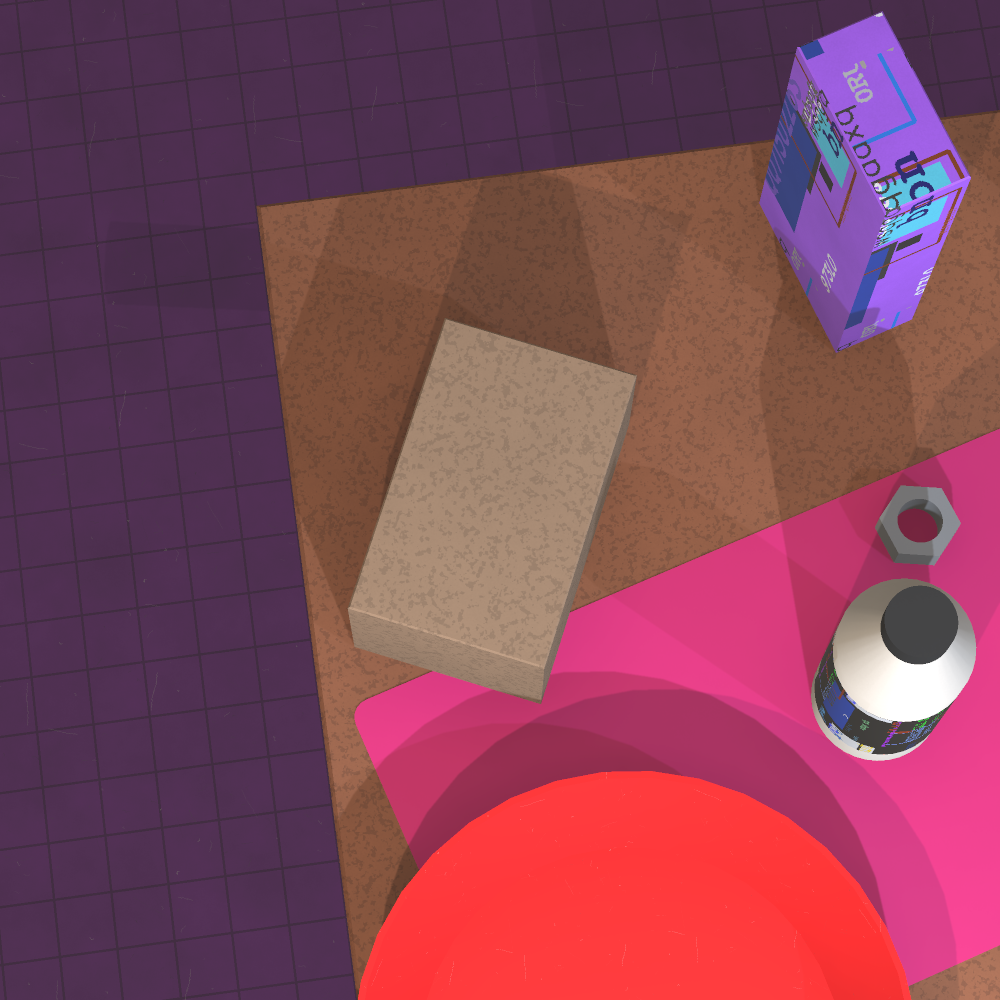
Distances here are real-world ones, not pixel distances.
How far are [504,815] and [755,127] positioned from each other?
1.063 meters

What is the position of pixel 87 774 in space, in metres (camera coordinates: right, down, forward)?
(-0.290, 0.193, 2.153)

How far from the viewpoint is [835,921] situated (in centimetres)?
133.1

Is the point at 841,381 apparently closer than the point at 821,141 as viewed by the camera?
No

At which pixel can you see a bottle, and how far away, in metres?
(892, 669), 1.260 metres

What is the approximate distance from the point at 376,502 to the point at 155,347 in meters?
0.860

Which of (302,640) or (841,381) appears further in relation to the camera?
(302,640)

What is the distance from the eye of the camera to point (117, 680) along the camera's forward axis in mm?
2172

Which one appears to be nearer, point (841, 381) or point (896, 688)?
point (896, 688)

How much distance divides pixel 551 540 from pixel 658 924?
0.179m

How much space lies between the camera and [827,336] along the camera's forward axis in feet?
4.694

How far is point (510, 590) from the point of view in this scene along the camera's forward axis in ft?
4.324

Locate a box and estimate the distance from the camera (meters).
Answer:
[861, 181], 1.267 meters

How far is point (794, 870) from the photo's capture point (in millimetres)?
1335

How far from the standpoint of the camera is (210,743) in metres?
2.160

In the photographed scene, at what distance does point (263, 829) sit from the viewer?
84.40 inches

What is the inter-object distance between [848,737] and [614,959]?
0.466 ft

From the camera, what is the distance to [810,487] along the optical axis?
1411 mm

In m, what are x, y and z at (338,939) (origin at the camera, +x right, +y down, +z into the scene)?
(-0.112, 0.305, 2.123)
